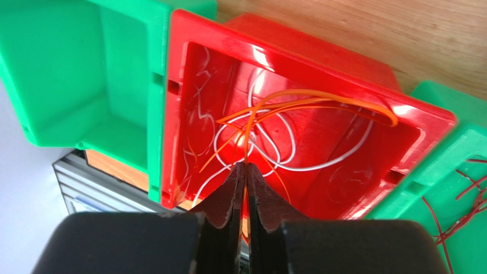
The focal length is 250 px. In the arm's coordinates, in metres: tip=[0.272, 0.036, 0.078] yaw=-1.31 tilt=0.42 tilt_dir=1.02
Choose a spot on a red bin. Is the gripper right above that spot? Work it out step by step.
Red bin: pixel (171, 114)
Going straight down, the gripper lands at: (270, 120)
Offset right in the picture ≈ -0.038 m
Offset up in the picture ≈ 0.037 m
Picture right, in the arm's axes = (cos(yaw), sin(yaw)) = (cos(-1.31), sin(-1.31)) = (0.258, -0.966)
Picture up, in the arm's axes = (-sin(yaw), cos(yaw)) = (0.966, 0.258)
Move = offset right × picture right + offset up × picture up = -0.038 × (0.258, -0.966) + 0.037 × (0.966, 0.258) = (0.026, 0.046) m
Target = tip + move = (0.272, 0.036) + (0.026, 0.046) = (0.298, 0.082) m
Distance to move = √(0.026² + 0.046²) = 0.053 m
Lined up (within 0.02 m)? 0.053 ≥ 0.02, so no
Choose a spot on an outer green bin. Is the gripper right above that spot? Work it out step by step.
Outer green bin: pixel (57, 68)
Going straight down, the gripper lands at: (270, 120)
Offset right in the picture ≈ -0.156 m
Offset up in the picture ≈ 0.041 m
Picture right, in the arm's axes = (cos(yaw), sin(yaw)) = (cos(-1.31), sin(-1.31)) = (0.258, -0.966)
Picture up, in the arm's axes = (-sin(yaw), cos(yaw)) = (0.966, 0.258)
Move = offset right × picture right + offset up × picture up = -0.156 × (0.258, -0.966) + 0.041 × (0.966, 0.258) = (-0.001, 0.161) m
Target = tip + move = (0.272, 0.036) + (-0.001, 0.161) = (0.271, 0.197) m
Distance to move = √((-0.001)² + 0.161²) = 0.161 m
Lined up (within 0.02 m)? 0.161 ≥ 0.02, so no
